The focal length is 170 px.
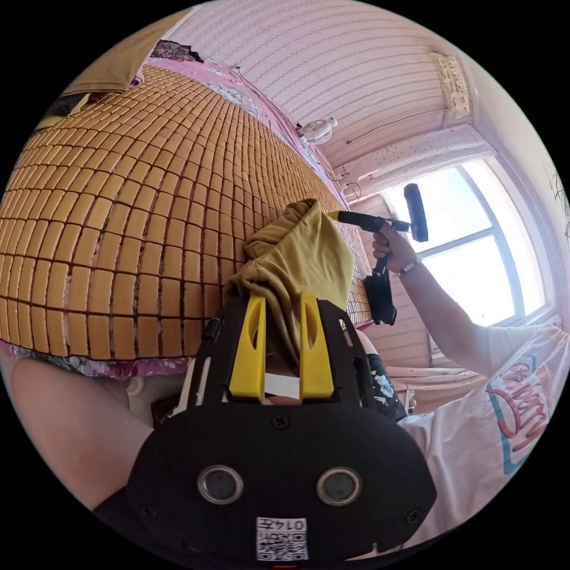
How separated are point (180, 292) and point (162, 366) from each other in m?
0.07

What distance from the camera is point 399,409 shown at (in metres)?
0.26

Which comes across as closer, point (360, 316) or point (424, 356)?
point (360, 316)

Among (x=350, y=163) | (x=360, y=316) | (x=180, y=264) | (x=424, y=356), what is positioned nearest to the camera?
(x=180, y=264)

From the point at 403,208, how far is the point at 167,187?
2178 millimetres

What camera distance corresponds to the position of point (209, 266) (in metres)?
0.18

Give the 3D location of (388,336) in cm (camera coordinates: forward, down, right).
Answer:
(142.7, 44.9, 99.1)

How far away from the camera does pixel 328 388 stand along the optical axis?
0.202 feet

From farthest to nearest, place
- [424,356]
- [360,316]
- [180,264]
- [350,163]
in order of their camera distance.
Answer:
1. [350,163]
2. [424,356]
3. [360,316]
4. [180,264]

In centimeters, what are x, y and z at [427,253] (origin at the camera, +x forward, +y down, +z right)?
(137.6, -39.4, 149.2)

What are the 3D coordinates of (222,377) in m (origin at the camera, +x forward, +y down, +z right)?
(0.063, 0.037, -0.028)

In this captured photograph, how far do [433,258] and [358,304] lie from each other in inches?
59.25

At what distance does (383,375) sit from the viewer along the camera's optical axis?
13.58 inches

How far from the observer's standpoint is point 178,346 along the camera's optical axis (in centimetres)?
13.3

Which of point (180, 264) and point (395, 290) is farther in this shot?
point (395, 290)

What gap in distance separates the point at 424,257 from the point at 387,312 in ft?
4.12

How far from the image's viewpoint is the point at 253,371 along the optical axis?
0.220 feet

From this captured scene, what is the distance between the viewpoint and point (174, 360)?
0.13 meters

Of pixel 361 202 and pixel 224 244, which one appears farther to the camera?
pixel 361 202

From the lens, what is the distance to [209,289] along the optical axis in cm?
17.6

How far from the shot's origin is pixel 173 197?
159 mm

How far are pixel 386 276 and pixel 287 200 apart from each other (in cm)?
63.2

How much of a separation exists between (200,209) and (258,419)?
230 millimetres
